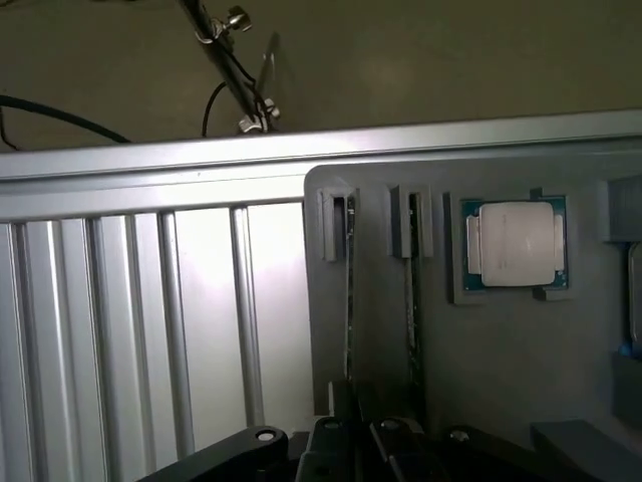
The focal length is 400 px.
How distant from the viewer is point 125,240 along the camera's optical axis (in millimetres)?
216

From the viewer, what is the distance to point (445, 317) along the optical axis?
209 millimetres

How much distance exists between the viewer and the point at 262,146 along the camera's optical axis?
214 mm

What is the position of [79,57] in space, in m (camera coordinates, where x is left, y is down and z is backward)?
(0.647, -0.506, -1.050)

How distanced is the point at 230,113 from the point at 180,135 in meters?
0.14

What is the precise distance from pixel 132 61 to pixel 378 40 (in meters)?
0.67

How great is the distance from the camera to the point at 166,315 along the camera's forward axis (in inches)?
8.53

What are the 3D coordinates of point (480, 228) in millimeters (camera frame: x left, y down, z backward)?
(-80, -9, -196)

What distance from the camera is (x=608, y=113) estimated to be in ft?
0.71

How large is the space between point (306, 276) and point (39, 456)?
0.18 metres

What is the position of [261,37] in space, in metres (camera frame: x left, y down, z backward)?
(0.160, -0.566, -1.067)

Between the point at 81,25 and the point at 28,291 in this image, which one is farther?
the point at 81,25

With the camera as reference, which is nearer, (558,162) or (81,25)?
(558,162)

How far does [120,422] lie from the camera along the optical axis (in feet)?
0.71

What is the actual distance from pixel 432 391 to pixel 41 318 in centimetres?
21.6

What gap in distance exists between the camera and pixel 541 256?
196mm

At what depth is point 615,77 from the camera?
108.5cm

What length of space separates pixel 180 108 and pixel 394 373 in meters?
1.03

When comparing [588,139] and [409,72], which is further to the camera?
[409,72]

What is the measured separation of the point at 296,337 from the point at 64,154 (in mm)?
161

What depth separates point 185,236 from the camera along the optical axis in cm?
21.6
